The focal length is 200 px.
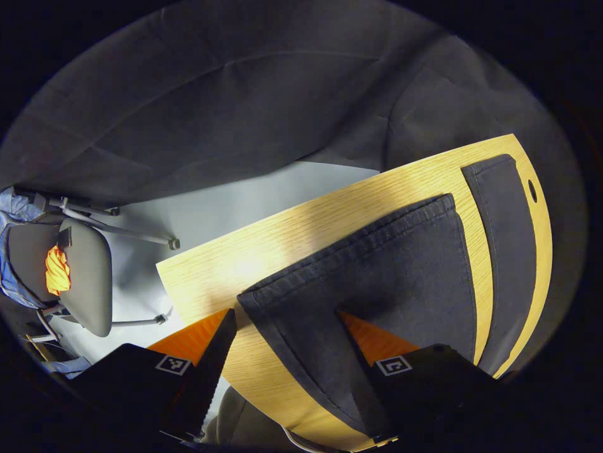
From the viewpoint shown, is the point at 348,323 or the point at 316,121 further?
the point at 316,121

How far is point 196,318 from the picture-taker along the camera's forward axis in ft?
0.466

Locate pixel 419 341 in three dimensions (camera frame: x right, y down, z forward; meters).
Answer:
(0.124, 0.129, 0.146)

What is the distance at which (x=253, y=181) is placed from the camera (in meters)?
0.963

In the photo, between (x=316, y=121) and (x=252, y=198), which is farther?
(x=252, y=198)

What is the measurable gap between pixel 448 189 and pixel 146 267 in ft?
4.362

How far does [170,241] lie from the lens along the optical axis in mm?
915

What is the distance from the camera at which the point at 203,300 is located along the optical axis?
0.144 metres

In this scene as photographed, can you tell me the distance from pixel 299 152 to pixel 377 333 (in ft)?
2.586

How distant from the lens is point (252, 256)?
151 mm

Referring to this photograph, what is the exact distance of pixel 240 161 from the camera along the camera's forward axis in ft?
2.330

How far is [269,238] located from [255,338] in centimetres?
10.1

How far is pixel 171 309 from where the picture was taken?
2.929 ft

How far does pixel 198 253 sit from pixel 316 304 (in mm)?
105

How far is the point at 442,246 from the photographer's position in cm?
15.6

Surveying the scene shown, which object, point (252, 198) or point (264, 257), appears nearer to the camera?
point (264, 257)

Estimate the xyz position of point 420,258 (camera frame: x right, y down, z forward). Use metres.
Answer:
(0.106, 0.031, 0.153)
